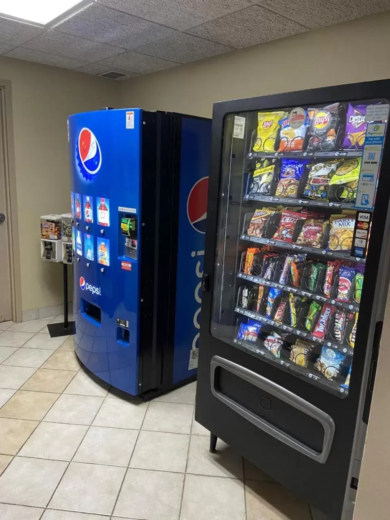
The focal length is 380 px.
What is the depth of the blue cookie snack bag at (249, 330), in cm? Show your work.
Edges: (253, 320), (245, 341)
True size ~ 11.9 cm
Size in the image = sqrt((253 - 245)**2 + (341 - 320)**2) = 22 px
Distance from the camera = focal length * true size / size in the image = 380 * 11.9 / 22 = 205.5 cm
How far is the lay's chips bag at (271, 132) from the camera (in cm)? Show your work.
Edges: (273, 111), (266, 152)
True size ~ 20.7 cm
Size in the image = sqrt((273 - 266)**2 + (152 - 111)**2) = 42 px
Distance from the camera = focal length * true size / size in the image = 380 * 20.7 / 42 = 187.3 cm
